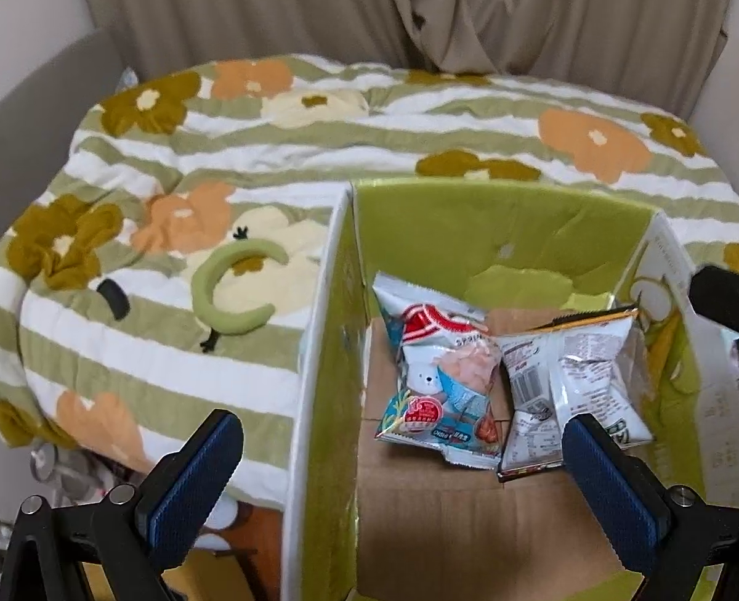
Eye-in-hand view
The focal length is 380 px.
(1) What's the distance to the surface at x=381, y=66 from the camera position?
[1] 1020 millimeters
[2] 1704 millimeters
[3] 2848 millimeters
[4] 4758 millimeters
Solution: 1
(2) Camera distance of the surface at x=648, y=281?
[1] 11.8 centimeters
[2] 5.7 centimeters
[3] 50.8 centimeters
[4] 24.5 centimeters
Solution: 4
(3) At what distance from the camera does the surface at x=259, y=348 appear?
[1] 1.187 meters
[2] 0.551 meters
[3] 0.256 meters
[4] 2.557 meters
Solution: 2
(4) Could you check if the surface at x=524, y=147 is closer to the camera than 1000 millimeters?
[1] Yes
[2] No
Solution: 1
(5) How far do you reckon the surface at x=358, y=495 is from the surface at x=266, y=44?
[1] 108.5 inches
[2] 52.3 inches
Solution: 2
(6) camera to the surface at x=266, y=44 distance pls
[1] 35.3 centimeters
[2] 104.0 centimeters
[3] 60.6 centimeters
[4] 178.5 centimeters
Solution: 2
